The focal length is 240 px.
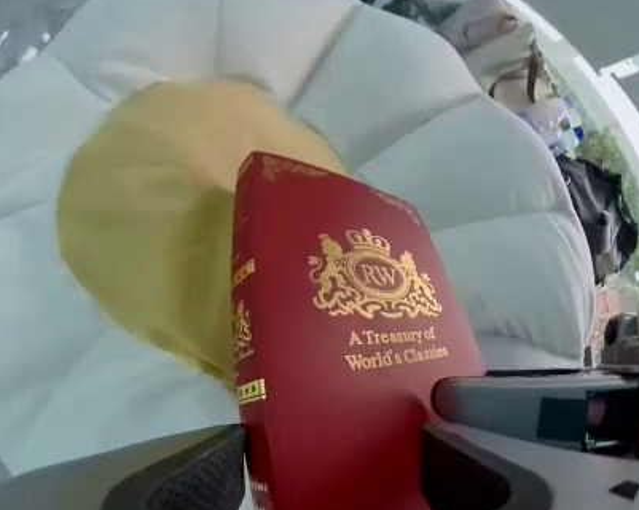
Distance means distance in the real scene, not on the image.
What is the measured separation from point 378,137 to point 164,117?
27.1cm

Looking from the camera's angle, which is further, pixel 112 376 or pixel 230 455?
pixel 112 376

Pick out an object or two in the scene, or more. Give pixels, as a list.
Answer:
- book (344,384)

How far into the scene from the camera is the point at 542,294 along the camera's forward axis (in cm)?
23.4

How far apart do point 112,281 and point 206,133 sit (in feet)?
0.49

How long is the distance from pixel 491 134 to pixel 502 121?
0.04 meters

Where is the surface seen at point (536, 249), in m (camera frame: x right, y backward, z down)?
(0.292, -0.263, -0.022)

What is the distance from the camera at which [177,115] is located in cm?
20.3

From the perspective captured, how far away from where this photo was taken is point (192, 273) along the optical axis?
0.524 feet

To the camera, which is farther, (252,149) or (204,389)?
(252,149)

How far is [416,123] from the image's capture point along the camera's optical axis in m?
0.34

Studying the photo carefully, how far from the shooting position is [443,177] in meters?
0.33

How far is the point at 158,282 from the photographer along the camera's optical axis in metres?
0.15

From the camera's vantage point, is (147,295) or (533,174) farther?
(533,174)

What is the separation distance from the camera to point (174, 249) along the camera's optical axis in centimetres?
16.0

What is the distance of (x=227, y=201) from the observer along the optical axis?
191mm

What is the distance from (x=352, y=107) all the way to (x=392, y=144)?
0.08 meters

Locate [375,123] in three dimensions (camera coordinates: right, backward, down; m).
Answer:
(0.077, -0.334, -0.191)
